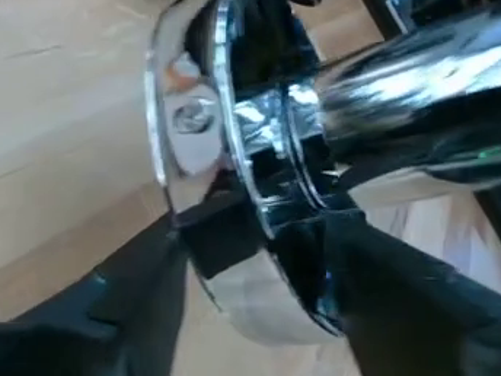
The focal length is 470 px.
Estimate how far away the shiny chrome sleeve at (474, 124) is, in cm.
8.3
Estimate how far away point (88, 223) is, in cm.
15.6
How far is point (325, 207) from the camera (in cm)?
8.7
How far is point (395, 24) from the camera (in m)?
0.565
